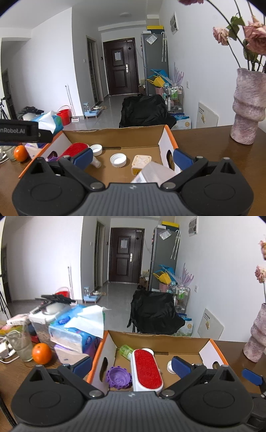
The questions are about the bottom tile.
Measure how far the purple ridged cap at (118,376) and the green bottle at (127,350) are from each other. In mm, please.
102 mm
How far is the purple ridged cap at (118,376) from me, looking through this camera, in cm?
25.3 cm
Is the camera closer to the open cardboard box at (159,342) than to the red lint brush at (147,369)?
No
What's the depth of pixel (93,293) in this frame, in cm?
284.5 cm
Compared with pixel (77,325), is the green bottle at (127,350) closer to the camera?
No
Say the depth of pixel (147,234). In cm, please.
346.1 cm
